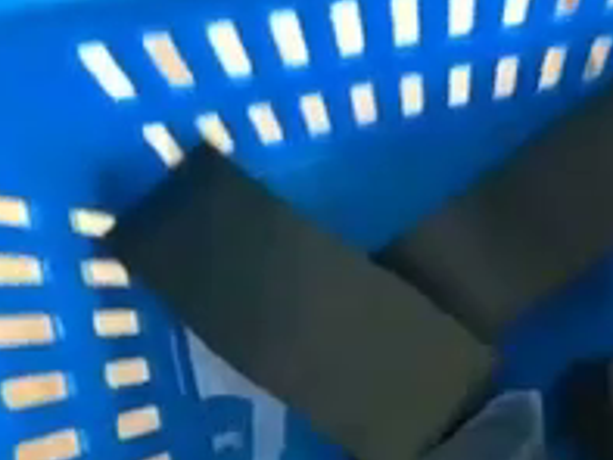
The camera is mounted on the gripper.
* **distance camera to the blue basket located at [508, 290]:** 14.0 cm
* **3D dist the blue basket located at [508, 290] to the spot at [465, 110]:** 3.2 cm
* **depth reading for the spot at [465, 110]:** 15.6 cm
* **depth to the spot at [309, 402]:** 12.3 cm
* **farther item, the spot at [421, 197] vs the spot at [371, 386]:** the spot at [421, 197]
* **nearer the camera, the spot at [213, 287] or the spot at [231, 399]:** the spot at [213, 287]
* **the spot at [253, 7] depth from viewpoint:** 11.8 cm
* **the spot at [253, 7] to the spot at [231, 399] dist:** 6.6 cm
